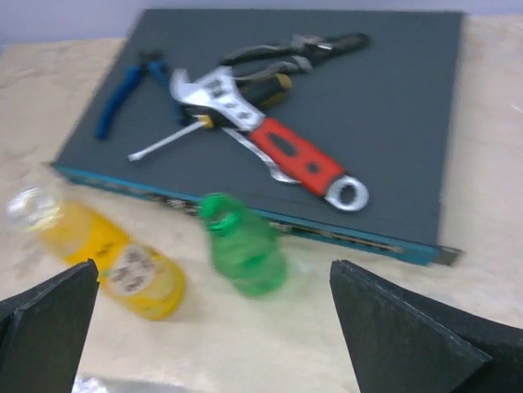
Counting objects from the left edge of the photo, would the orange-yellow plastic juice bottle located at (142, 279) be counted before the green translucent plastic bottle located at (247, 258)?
Yes

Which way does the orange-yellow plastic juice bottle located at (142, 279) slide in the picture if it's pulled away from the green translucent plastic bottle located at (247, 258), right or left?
Left

